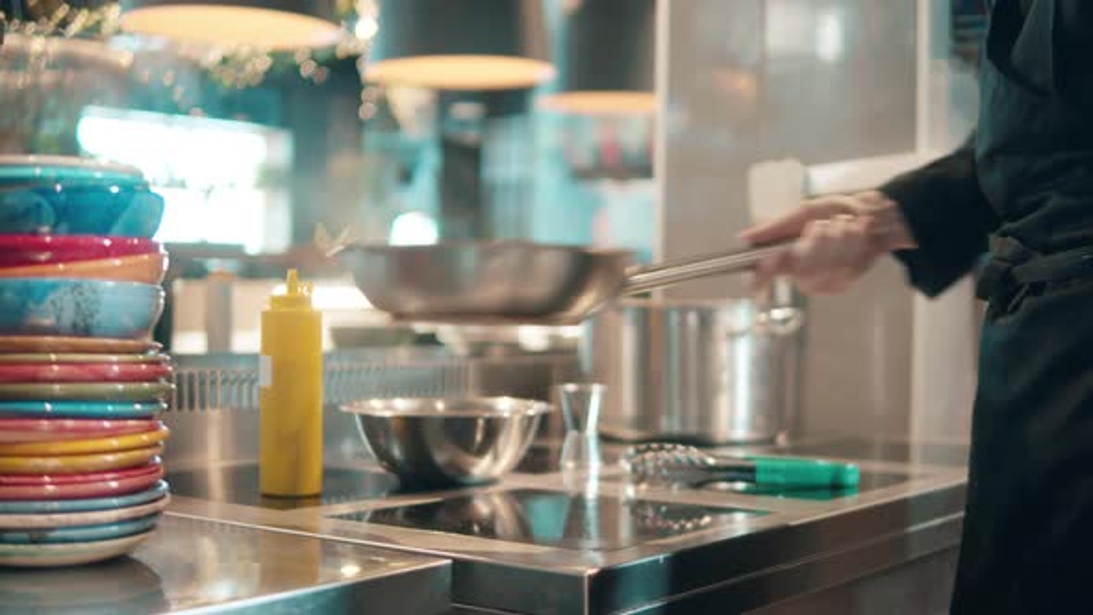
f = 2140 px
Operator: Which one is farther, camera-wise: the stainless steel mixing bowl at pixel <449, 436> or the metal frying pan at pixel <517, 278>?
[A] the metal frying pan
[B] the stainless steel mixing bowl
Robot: [B] the stainless steel mixing bowl
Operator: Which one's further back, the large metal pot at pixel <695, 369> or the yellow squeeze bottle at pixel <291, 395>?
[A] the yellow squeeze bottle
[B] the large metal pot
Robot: [B] the large metal pot
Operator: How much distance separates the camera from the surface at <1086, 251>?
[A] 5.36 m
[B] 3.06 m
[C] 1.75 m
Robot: [C] 1.75 m
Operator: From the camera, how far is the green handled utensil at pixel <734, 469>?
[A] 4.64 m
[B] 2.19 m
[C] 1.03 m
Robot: [B] 2.19 m
